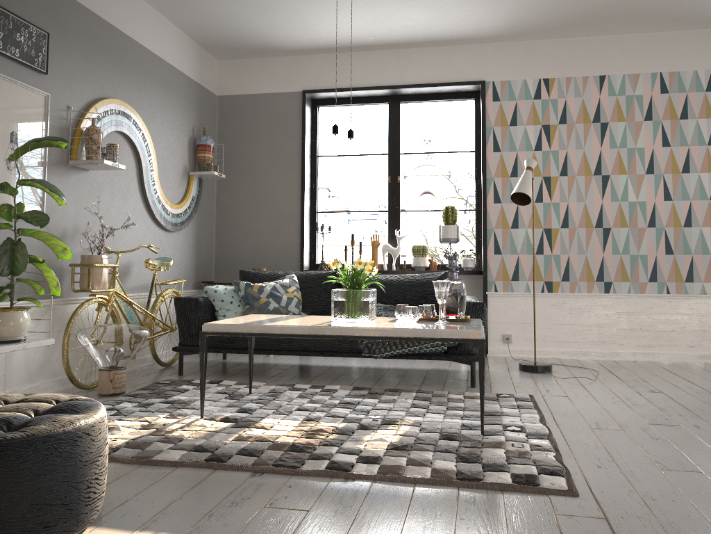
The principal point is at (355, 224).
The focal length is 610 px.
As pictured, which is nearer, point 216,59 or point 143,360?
point 143,360

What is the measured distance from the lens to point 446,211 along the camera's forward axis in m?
5.92

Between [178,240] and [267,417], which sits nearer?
[267,417]

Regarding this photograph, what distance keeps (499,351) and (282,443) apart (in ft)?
11.3

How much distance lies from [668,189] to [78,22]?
504 centimetres

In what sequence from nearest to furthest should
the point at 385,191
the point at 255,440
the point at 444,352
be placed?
the point at 255,440 → the point at 444,352 → the point at 385,191

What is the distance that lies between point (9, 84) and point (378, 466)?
9.76 ft

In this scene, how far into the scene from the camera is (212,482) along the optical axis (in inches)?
90.0

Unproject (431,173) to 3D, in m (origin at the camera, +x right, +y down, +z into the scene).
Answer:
(4.59, -3.10, 37.06)

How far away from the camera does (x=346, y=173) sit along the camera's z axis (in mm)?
38081

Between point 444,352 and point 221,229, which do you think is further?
point 221,229

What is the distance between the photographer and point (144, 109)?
5.07 metres

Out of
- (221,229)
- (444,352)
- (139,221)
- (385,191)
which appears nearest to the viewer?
(444,352)

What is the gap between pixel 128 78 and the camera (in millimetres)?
4842

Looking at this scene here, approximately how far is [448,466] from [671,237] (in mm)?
4077

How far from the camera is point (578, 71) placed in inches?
228

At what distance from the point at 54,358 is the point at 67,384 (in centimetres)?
23

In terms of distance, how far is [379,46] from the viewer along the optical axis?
609 centimetres

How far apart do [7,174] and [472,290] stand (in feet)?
13.7

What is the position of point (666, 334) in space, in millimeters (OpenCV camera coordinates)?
(2774, 971, 5472)

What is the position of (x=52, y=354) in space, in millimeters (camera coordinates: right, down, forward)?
(-1946, 834, 3945)

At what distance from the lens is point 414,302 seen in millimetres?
4777

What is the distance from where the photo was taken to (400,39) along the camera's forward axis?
5.88 meters
